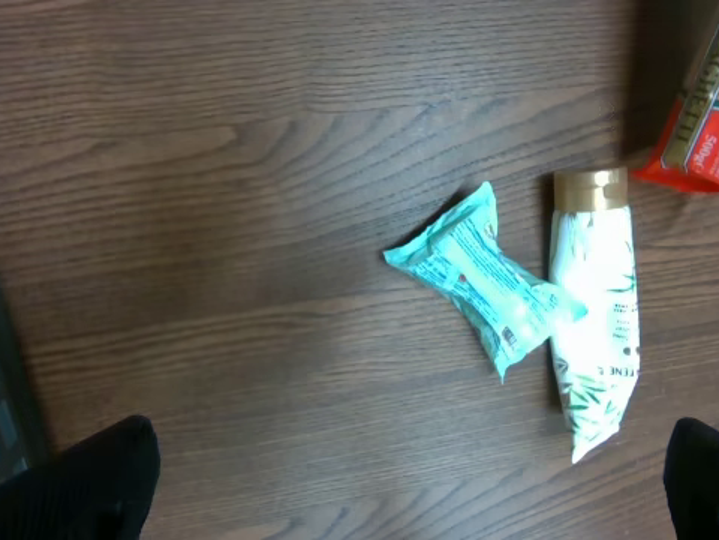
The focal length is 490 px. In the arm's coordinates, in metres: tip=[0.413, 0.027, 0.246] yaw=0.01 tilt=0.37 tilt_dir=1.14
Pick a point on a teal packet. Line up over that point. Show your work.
Teal packet: pixel (514, 306)
Where the gripper would land: (344, 275)
Error right in the image ≈ 0.113 m
Error up in the image ≈ -0.017 m
Image right, in the arm's axes = (cos(yaw), sin(yaw)) = (cos(0.01), sin(0.01)) = (1.000, 0.010)
Image up, in the arm's axes = (-sin(yaw), cos(yaw)) = (-0.010, 1.000)
Move = error right × image right + error up × image up = 0.113 × (1.000, 0.010) + (-0.017) × (-0.010, 1.000) = (0.113, -0.016) m
Target = tip + move = (0.413, 0.027) + (0.113, -0.016) = (0.526, 0.011) m
Distance to move = √(0.113² + (-0.016)²) = 0.114 m
Lined up before moving (within 0.02 m)? 0.114 ≥ 0.02, so no
